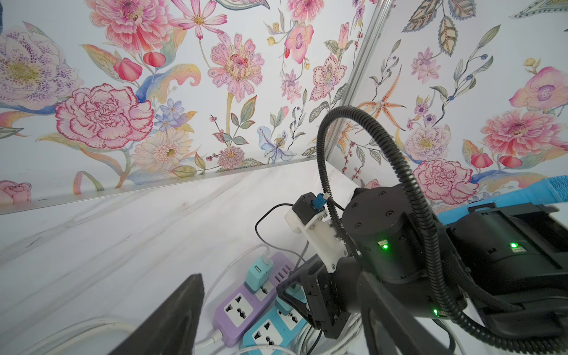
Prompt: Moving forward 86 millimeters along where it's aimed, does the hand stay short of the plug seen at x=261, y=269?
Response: Yep.

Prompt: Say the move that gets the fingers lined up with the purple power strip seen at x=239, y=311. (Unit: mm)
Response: Left: 64 millimeters / down: 228 millimeters.

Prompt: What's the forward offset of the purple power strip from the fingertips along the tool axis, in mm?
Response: 121 millimeters.

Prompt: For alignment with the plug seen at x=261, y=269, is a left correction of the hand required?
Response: Yep.

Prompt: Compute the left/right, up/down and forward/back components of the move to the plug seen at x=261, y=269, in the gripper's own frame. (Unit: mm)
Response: Left: 32 millimeters / down: 182 millimeters / forward: 155 millimeters.

